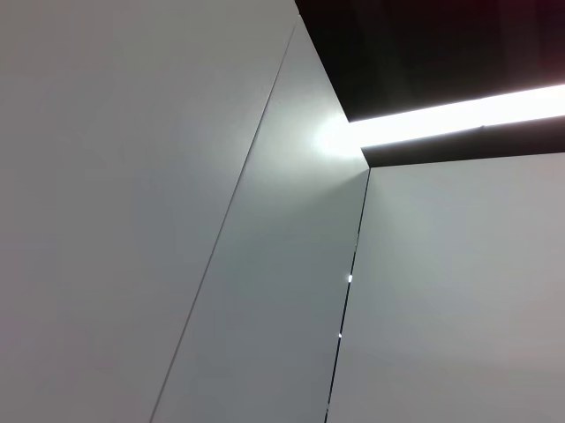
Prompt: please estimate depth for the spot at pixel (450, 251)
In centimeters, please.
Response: 100.1

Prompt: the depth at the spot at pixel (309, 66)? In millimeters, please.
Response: 941

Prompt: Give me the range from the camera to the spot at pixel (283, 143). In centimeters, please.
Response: 82.9

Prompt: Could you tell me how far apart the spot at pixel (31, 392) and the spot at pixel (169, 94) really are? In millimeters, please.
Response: 324

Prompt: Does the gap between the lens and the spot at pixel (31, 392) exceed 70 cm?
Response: Nope.

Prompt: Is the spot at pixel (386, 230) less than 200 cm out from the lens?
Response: Yep.

